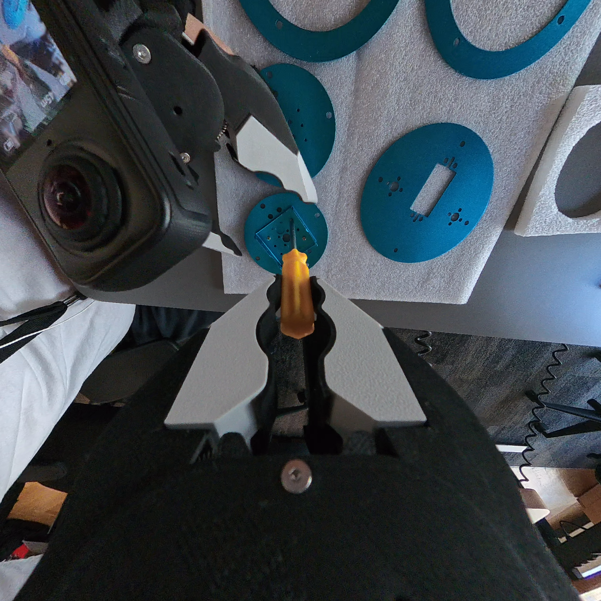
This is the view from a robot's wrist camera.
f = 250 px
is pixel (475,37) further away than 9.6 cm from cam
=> yes
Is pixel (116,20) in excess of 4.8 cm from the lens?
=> yes
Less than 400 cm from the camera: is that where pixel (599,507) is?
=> yes
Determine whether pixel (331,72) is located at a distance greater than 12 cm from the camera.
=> yes
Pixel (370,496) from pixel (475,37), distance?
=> My estimate is 28.1 cm.
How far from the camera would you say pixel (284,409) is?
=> Depth: 129.9 cm.
